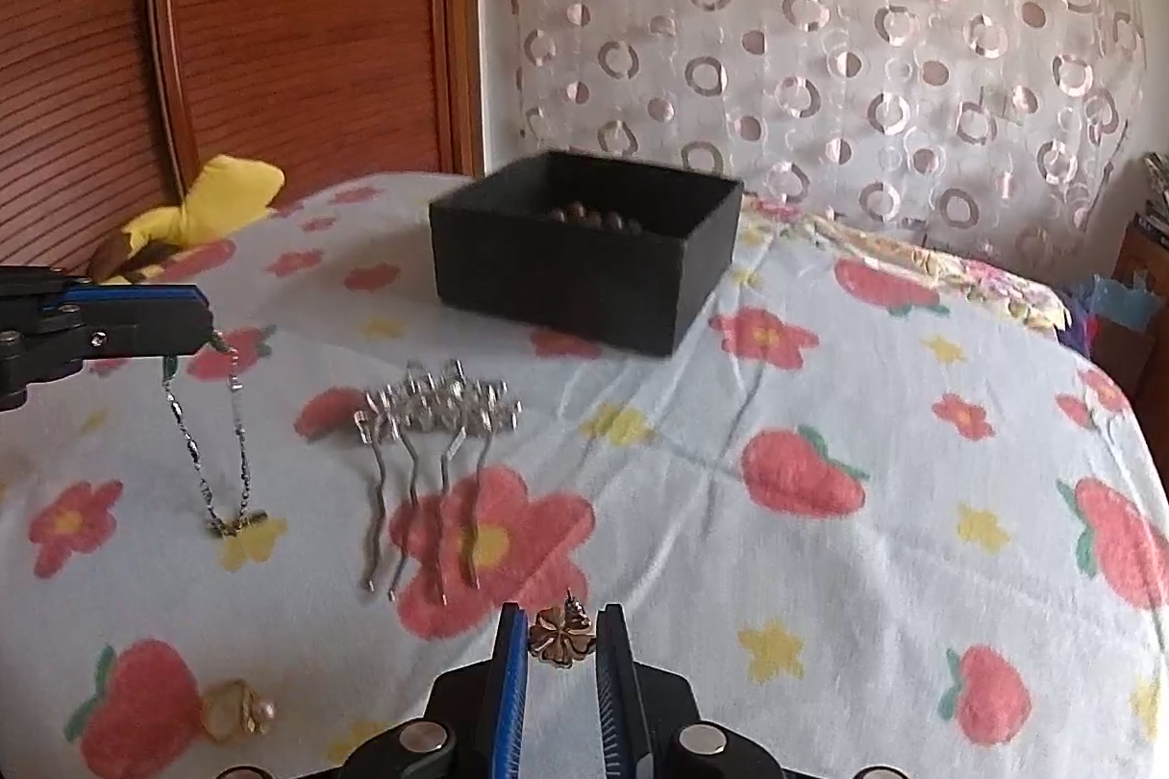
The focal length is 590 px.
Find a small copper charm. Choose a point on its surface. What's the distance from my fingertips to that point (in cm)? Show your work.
Where the fingertips would meet: pixel (566, 641), depth ≈ 12.9 cm
Small copper charm: pixel (561, 638), depth ≈ 12.2 cm
Ahead = object depth - fingertip depth = 12.2 - 12.9 = -0.7 cm
Right of the fingertips ≈ -0.1 cm
Down from the fingertips ≈ -0.3 cm
Distance = √(ahead² + right² + down²) = √((-0.7)² + (-0.1)² + (-0.3)²) = 0.8 cm
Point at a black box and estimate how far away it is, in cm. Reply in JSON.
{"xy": [614, 287], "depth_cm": 24.7}
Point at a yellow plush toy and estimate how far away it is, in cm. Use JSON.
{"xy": [230, 195], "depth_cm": 61.6}
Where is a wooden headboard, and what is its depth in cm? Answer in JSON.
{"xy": [348, 26], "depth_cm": 85.6}
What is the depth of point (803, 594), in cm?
16.8
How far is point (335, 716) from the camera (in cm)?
14.0
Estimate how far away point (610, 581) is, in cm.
17.4
